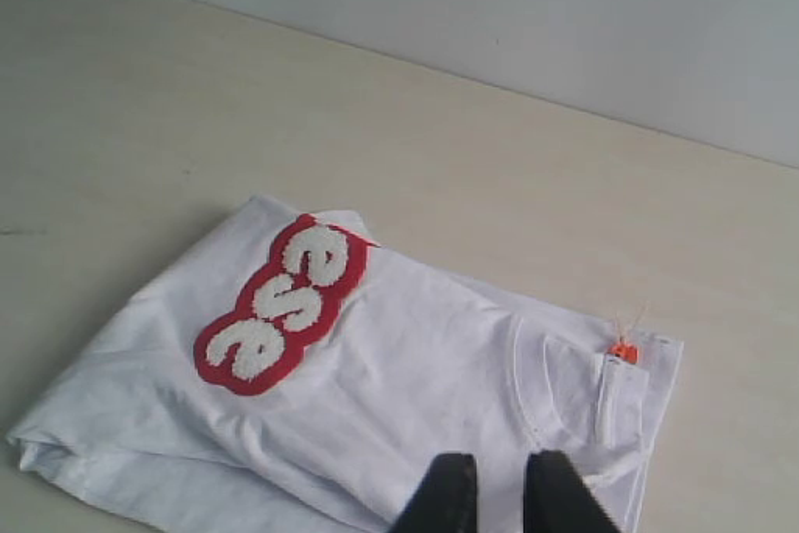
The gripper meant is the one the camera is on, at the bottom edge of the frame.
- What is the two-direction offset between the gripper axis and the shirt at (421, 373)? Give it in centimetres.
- left: 4.2cm, down: 12.5cm
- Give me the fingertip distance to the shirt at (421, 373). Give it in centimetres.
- roughly 33.2cm
